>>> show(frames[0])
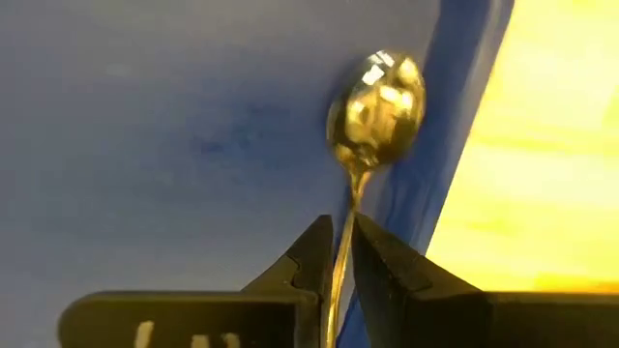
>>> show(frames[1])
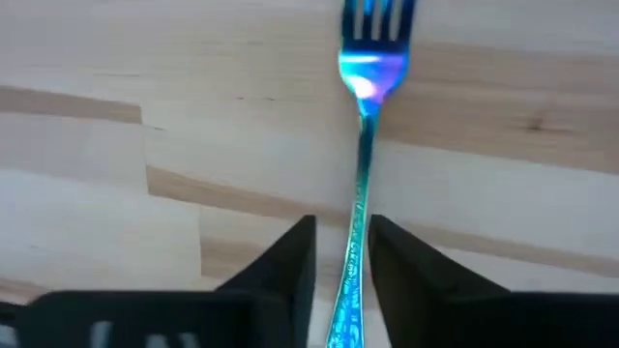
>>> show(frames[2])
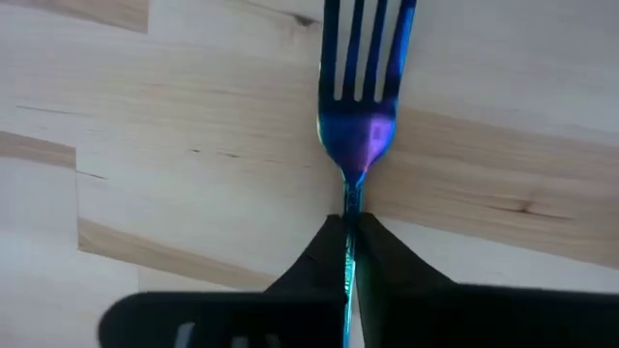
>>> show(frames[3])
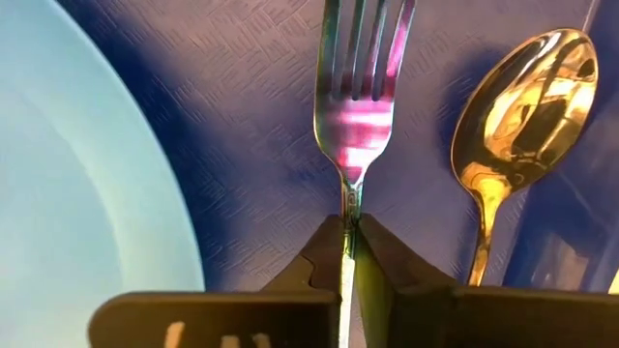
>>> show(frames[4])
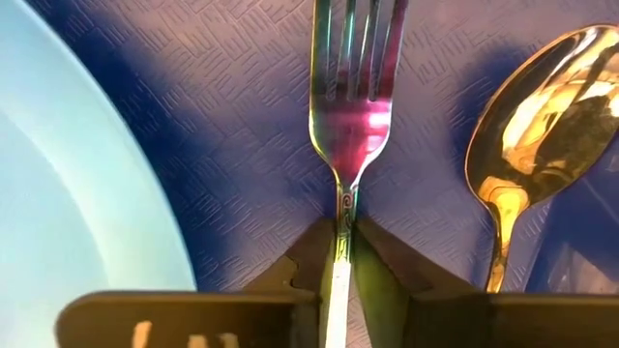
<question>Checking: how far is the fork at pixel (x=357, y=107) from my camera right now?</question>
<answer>9 cm</answer>
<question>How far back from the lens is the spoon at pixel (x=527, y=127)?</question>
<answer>9 cm</answer>
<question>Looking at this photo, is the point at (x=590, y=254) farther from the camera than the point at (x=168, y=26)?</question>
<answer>yes</answer>
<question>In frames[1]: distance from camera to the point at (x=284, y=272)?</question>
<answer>7 cm</answer>
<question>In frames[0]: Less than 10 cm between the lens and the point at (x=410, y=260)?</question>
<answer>yes</answer>
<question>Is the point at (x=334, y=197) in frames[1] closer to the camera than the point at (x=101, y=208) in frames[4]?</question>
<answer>no</answer>
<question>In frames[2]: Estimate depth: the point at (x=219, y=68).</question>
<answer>10 cm</answer>
